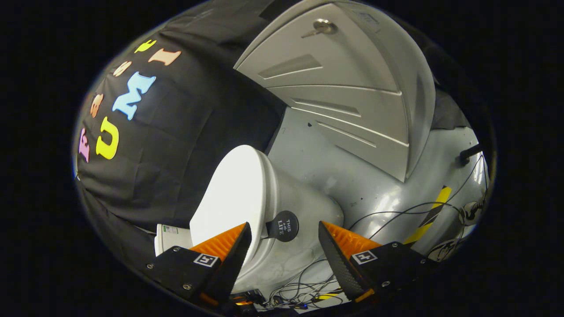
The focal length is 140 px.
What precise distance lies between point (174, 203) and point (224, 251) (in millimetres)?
1092

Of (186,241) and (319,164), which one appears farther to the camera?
(319,164)

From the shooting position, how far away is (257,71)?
26.3cm

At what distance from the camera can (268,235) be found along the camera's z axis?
0.524ft

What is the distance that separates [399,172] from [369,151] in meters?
0.112

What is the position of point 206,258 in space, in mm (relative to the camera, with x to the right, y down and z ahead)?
(-51, 69, 61)

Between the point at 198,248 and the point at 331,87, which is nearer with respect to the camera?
the point at 198,248

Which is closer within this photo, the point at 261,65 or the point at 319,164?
the point at 261,65

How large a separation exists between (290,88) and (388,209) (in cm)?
53.0

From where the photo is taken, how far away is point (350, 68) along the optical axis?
108mm

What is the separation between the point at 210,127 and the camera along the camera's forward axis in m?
0.858

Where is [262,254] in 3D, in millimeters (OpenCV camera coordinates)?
(-31, 137, 154)

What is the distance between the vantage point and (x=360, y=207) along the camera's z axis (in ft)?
1.563

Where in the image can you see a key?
(320, 27)

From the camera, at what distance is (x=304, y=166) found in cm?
74.5

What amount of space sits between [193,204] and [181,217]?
0.578 ft

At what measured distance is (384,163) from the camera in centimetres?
34.4

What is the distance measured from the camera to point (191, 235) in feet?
1.270

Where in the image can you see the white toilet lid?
[233, 198]
